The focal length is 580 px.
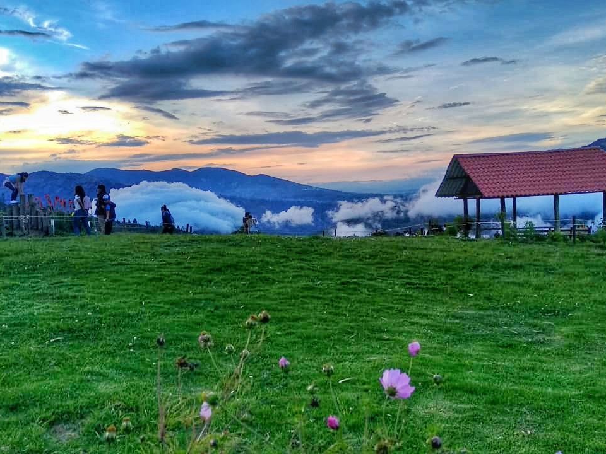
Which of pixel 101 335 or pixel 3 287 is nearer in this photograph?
pixel 101 335

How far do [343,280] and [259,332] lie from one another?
12.2ft

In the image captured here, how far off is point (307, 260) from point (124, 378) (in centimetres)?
809

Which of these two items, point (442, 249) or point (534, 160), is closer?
point (442, 249)

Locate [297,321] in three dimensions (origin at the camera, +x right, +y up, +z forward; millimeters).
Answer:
(-86, -1379, 8463)

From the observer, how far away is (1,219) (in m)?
18.6

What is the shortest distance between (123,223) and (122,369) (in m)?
22.0

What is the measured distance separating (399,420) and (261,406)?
1.22m

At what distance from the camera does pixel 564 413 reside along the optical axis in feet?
17.0

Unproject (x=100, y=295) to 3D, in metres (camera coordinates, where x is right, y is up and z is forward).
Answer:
(-3.30, -1.12, 9.50)

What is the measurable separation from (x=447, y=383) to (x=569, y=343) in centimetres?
274

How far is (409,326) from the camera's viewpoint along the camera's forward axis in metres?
8.36

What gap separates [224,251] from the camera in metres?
14.3

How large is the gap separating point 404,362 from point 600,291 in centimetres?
664

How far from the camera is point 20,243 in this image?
15.7m

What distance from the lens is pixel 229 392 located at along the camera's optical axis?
2.55m

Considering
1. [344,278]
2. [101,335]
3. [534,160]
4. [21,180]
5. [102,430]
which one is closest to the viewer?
[102,430]

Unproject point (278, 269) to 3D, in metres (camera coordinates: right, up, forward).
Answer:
(-0.53, -0.91, 12.31)

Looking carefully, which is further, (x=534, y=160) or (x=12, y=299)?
(x=534, y=160)

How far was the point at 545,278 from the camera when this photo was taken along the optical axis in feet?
40.7

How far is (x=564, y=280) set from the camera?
12135 millimetres

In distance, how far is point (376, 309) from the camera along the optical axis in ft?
30.6

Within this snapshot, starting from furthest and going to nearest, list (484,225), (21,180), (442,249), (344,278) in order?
1. (484,225)
2. (21,180)
3. (442,249)
4. (344,278)
